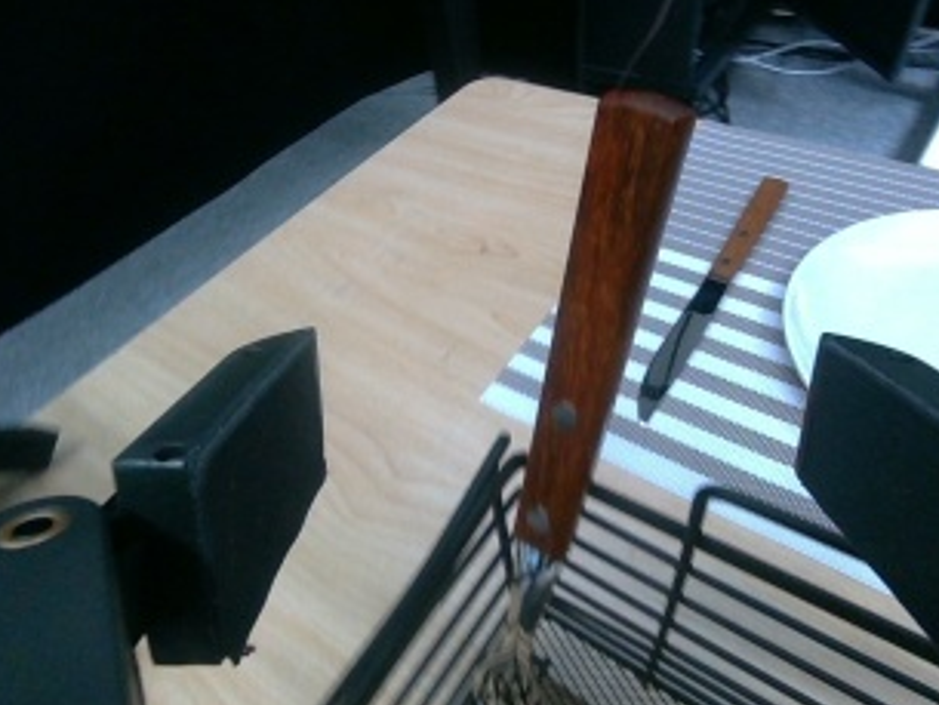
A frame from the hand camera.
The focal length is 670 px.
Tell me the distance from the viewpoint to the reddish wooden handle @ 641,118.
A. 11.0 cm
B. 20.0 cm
A

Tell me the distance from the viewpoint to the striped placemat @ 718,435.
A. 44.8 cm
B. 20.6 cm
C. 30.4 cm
C

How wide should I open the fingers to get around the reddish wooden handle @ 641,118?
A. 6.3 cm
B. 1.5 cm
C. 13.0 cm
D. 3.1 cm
B

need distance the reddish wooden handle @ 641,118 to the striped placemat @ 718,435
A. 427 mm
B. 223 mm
B

